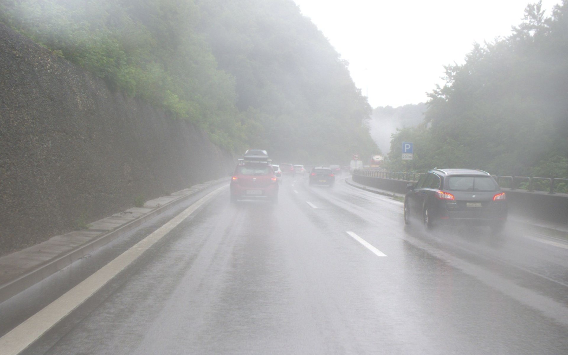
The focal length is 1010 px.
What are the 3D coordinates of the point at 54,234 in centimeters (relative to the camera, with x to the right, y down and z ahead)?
(-371, 99, 1653)

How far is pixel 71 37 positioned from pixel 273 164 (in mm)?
10851

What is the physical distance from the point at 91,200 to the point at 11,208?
644cm

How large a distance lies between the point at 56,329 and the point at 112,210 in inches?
548

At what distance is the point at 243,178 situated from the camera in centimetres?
3488

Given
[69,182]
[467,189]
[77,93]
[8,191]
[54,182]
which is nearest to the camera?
[8,191]

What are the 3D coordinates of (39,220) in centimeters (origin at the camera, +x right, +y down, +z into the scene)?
(-377, 72, 1574)

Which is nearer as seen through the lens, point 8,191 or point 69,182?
point 8,191

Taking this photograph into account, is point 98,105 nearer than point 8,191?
No

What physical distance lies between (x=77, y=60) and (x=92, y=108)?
1753mm

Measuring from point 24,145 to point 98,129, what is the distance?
807 cm

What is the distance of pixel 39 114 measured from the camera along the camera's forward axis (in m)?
18.2

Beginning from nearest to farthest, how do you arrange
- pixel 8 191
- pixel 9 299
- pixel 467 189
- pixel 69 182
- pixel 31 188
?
1. pixel 9 299
2. pixel 8 191
3. pixel 31 188
4. pixel 69 182
5. pixel 467 189

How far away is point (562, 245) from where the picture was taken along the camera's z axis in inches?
753

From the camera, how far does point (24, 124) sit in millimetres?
16743

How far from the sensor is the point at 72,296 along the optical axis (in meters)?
11.3

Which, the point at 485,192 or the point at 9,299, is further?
the point at 485,192

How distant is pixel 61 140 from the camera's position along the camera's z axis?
1960 cm

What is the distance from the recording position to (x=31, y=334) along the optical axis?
885 cm

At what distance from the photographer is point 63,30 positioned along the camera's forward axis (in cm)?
2612

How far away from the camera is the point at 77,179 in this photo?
2011 cm

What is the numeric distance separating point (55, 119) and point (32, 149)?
311 cm

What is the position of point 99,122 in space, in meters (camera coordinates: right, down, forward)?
(-4.53, -1.27, 25.09)
